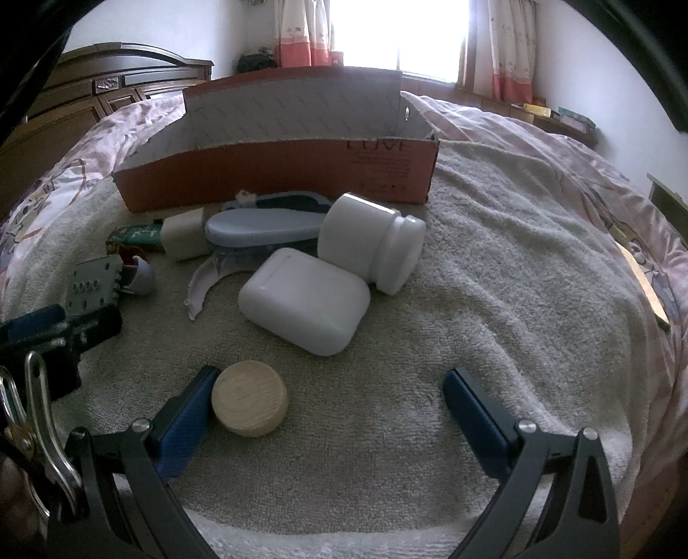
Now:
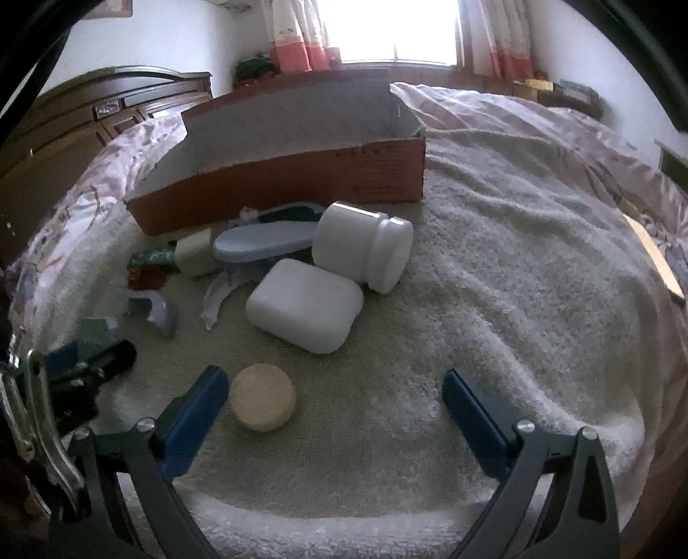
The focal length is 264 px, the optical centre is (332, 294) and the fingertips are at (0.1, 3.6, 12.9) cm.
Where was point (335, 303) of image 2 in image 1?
[340, 301]
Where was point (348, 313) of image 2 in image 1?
[354, 312]
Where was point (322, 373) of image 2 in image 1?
[323, 376]
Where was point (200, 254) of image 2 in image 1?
[190, 234]
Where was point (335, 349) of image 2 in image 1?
[338, 351]
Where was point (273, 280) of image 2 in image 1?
[272, 270]
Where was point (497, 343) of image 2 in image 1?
[501, 354]
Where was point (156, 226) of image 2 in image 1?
[142, 202]
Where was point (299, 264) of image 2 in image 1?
[301, 255]
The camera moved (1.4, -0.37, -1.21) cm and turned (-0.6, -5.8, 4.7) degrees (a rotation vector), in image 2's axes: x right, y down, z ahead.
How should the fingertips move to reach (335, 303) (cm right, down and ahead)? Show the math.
Same point in image 1: (340, 301)
Lens distortion: small
Corrected for the turn = (340, 301) rotated by (0.6, 5.8, -4.7) degrees = (367, 296)
Disparity in x = 367 − 335 = 32 px
Pixels from centre = 367 − 332 = 35 px
Depth = (focal length × move right − pixels from centre × move ahead) ÷ disparity = (264 × 1.4 − 35 × (-1.21)) ÷ 32 = (369.6 − (-42.35)) ÷ 32 = 411.95 ÷ 32 = 12.9 cm
Right of the camera = (x − centre x) × depth ÷ focal length = (335 − 332) × 12.9 ÷ 264 = 0.1 cm
Down from the camera = (y − centre y) × depth ÷ focal length = (303 − 294) × 12.9 ÷ 264 = 0.4 cm
From the fingertips = (right, down, depth) − fingertips = (0.1, 0.4, 12.9) − (0.1, 3.6, 12.9) = (0.0, -3.2, 0.0) cm
Between the fingers? no
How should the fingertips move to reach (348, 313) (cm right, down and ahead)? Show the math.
Same point in image 1: (354, 312)
Lens distortion: small
Corrected for the turn = (354, 312) rotated by (0.6, 5.8, -4.7) degrees = (382, 306)
Disparity in x = 382 − 348 = 34 px
Pixels from centre = 382 − 332 = 50 px
Depth = (focal length × move right − pixels from centre × move ahead) ÷ disparity = (264 × 1.4 − 50 × (-1.21)) ÷ 34 = (369.6 − (-60.5)) ÷ 34 = 430.1 ÷ 34 = 12.7 cm
Right of the camera = (x − centre x) × depth ÷ focal length = (348 − 332) × 12.7 ÷ 264 = 0.8 cm
Down from the camera = (y − centre y) × depth ÷ focal length = (313 − 294) × 12.7 ÷ 264 = 0.9 cm
From the fingertips = (right, down, depth) − fingertips = (0.8, 0.9, 12.7) − (0.1, 3.6, 12.9) = (0.7, -2.7, -0.2) cm
Between the fingers? no
